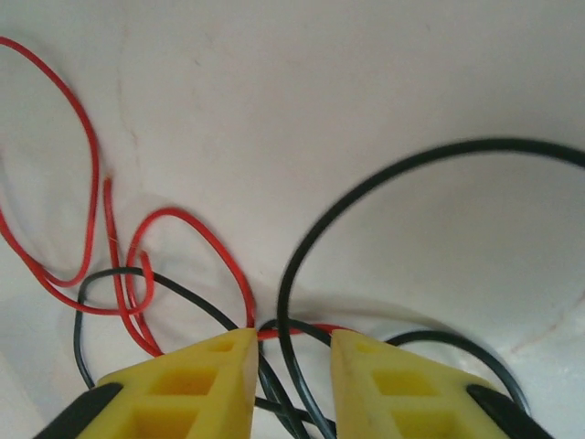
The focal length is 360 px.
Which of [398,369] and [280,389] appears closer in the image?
[398,369]

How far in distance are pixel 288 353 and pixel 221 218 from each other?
0.053 meters

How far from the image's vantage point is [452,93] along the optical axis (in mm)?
89

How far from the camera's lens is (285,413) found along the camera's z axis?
11.8cm

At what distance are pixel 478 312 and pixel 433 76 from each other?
0.210 ft

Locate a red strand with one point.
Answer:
[292,331]

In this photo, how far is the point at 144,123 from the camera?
140 mm

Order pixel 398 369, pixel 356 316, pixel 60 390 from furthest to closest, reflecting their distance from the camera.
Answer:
1. pixel 60 390
2. pixel 356 316
3. pixel 398 369

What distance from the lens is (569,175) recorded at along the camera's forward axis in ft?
0.269

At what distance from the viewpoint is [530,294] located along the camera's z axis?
0.091 m

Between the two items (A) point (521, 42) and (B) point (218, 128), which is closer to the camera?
(A) point (521, 42)

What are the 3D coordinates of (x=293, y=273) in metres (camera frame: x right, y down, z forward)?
(0.001, 0.018, 0.121)

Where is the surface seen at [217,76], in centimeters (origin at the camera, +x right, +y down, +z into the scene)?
(-2.5, -4.8, 12.0)

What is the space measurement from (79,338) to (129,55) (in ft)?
0.517

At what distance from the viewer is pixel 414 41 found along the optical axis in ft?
0.296

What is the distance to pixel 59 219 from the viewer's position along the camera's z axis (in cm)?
18.4

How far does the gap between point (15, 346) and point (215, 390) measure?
0.261m

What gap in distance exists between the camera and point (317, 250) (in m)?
0.117
